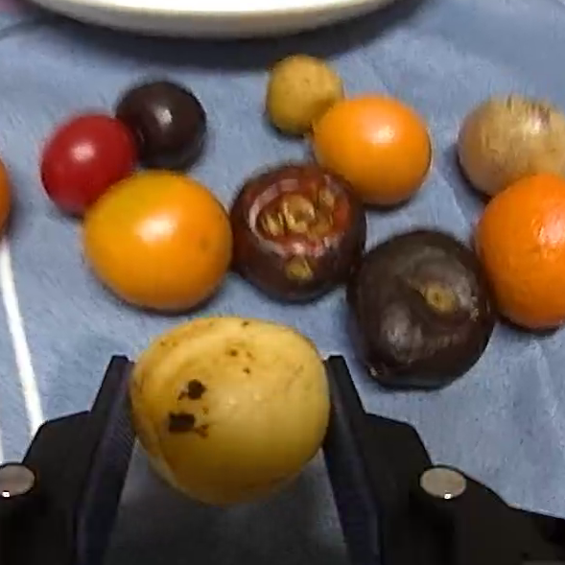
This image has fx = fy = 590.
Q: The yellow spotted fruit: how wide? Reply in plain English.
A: In reality, the yellow spotted fruit is 3.6 cm wide.
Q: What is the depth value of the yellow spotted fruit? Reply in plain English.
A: The distance between the camera and the yellow spotted fruit comes out to 9.3 cm.
